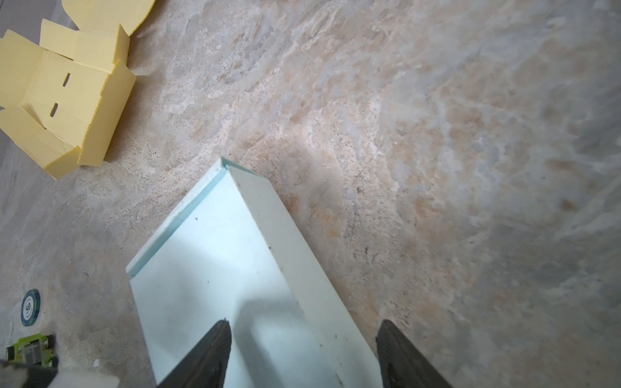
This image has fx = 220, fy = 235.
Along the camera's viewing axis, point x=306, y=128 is 153mm out.
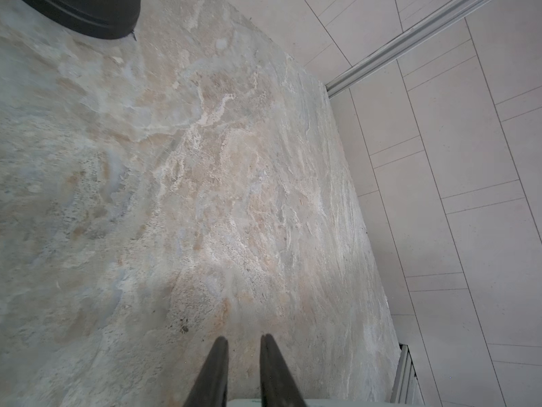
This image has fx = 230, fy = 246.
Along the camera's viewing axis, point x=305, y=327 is 299mm out.
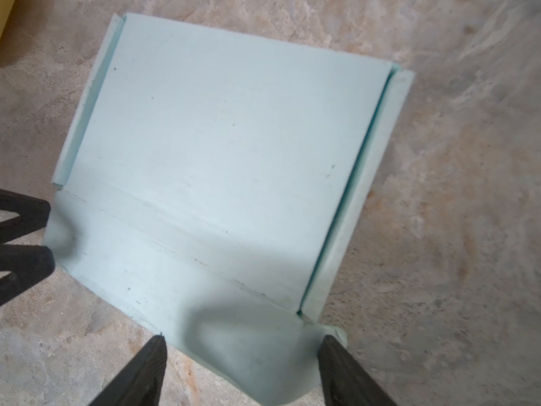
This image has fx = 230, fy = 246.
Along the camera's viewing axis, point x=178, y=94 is 116mm out.
